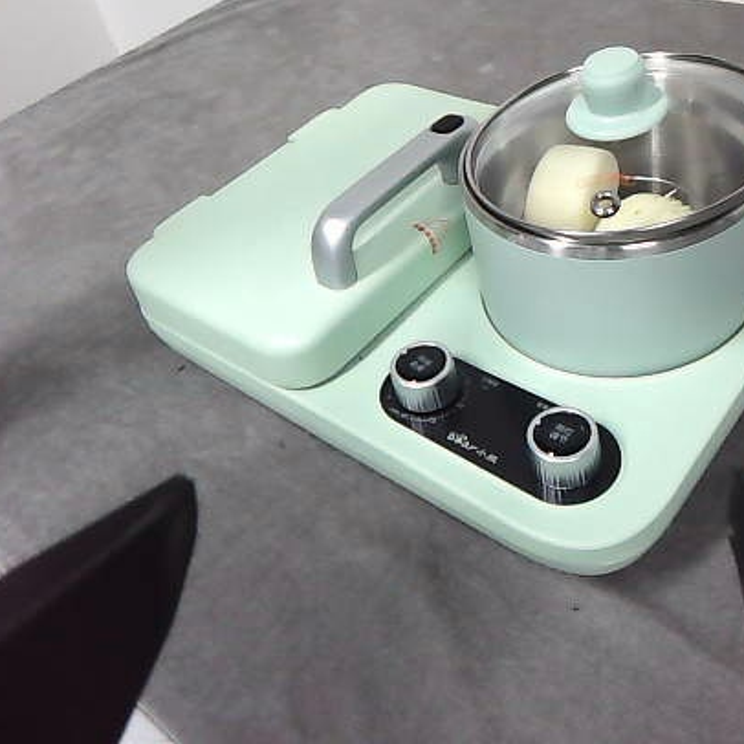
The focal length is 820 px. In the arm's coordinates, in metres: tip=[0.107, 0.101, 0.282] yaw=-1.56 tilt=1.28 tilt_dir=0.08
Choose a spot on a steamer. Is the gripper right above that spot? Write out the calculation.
Steamer: pixel (622, 277)
Where the gripper would land: below the picture
Error right in the picture ≈ 0.046 m
Error up in the picture ≈ 0.221 m
Picture right, in the arm's axes = (cos(yaw), sin(yaw)) = (cos(-1.56), sin(-1.56)) = (0.011, -1.000)
Picture up, in the arm's axes = (-sin(yaw), cos(yaw)) = (1.000, 0.011)
Move = error right × picture right + error up × picture up = 0.046 × (0.011, -1.000) + 0.221 × (1.000, 0.011) = (0.222, -0.044) m
Target = tip + move = (0.107, 0.101) + (0.222, -0.044) = (0.329, 0.057) m
Length of the move = √(0.222² + (-0.044)²) = 0.226 m
Lined up (within 0.02 m)? 0.226 ≥ 0.02, so no
